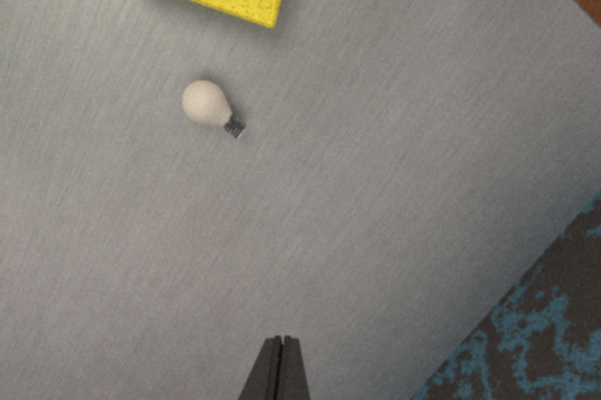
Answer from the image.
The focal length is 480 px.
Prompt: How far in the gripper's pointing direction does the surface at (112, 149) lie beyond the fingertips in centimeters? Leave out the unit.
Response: 22.4

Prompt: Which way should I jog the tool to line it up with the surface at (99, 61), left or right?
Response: left

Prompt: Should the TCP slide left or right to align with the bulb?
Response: left

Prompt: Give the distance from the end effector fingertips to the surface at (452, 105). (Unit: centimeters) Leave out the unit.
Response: 30.5

